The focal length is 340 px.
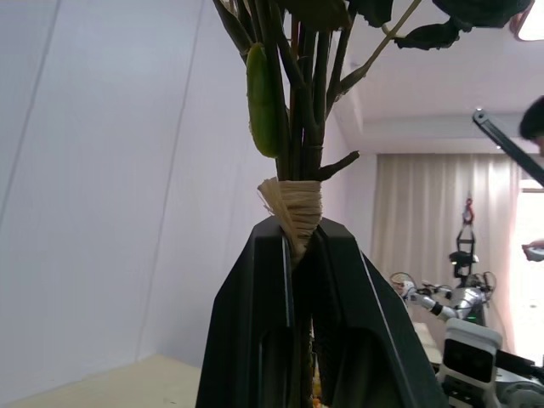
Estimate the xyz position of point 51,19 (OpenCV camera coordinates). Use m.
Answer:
(-0.330, -0.280, 0.500)

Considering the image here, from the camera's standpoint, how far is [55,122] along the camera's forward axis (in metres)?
0.511

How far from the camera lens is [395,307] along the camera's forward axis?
0.211 ft

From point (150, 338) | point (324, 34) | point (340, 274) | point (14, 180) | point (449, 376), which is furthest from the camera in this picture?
point (150, 338)

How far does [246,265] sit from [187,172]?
76.5cm

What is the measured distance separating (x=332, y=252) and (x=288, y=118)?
4.6cm

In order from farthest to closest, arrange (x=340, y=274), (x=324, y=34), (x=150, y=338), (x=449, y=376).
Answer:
(x=150, y=338) → (x=449, y=376) → (x=324, y=34) → (x=340, y=274)

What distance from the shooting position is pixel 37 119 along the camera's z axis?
0.487 metres

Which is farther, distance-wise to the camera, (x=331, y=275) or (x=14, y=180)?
(x=14, y=180)

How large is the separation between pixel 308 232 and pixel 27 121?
21.50 inches

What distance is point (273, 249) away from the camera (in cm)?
7.3

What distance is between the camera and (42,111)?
0.492 metres

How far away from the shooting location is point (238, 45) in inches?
4.27

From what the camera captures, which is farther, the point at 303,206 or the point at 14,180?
the point at 14,180

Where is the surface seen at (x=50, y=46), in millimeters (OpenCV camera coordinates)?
(-332, -240, 500)

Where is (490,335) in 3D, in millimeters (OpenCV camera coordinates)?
(177, 105, 269)

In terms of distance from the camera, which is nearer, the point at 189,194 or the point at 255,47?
the point at 255,47

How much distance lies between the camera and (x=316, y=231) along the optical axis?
0.082 meters

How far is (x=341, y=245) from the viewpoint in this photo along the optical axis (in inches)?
2.91

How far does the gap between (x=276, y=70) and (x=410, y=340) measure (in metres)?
0.076

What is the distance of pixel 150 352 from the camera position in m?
0.728

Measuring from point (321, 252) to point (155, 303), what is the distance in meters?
0.741

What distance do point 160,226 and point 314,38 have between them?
0.702 meters
